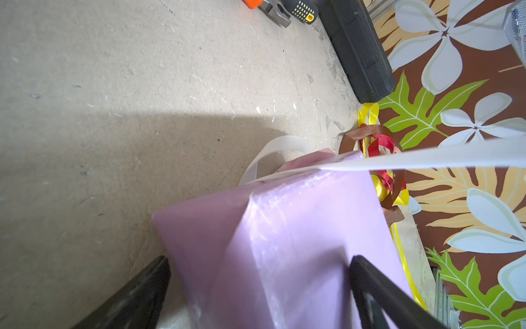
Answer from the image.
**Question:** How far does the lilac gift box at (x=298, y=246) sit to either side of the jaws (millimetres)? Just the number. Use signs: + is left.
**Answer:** -15

